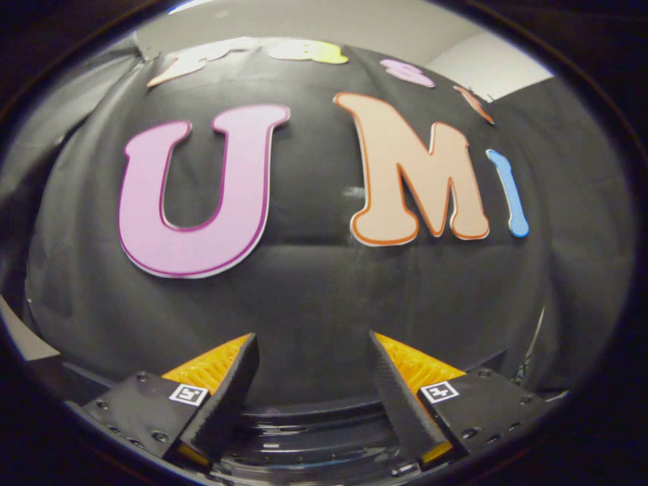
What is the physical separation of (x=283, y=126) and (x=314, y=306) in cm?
31.7

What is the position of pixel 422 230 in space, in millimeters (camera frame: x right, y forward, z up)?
(157, 328, 24)

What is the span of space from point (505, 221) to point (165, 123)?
0.76m

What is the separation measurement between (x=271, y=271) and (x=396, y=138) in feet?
1.07

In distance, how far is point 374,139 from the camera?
32.3 cm

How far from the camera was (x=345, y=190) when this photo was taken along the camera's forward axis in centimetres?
30.8

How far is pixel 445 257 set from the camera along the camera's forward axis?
33.1cm

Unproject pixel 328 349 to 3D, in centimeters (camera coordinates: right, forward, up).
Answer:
(0.7, 27.2, -16.8)

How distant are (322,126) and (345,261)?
253 millimetres

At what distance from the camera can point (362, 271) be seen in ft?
0.97

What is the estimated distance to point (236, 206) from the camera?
27.7 centimetres

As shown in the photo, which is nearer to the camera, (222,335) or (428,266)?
(222,335)

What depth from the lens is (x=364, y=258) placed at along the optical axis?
0.30m

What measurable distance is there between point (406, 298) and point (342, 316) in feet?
0.34

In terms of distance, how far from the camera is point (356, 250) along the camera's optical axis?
299 millimetres

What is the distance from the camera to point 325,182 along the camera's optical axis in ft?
1.00

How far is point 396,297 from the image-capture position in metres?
0.30

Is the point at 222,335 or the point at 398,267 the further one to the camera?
the point at 398,267

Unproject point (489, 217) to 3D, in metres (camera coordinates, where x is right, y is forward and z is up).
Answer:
(0.352, 0.374, 0.068)

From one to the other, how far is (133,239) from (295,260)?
25.6cm
